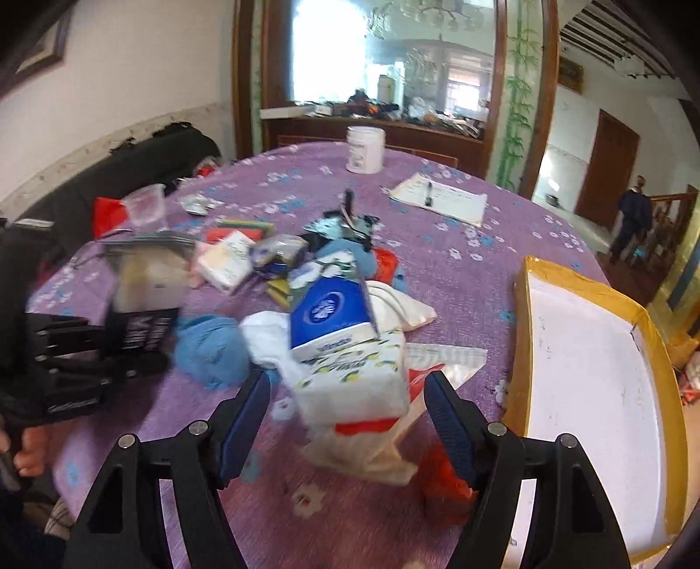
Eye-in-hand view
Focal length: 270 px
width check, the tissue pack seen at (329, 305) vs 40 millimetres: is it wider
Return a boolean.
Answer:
True
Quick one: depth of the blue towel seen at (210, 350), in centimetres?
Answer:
About 15.2 centimetres.
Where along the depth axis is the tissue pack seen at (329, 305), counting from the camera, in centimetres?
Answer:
About 16.4 centimetres.
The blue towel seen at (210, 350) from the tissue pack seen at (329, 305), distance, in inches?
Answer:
About 3.2 inches.
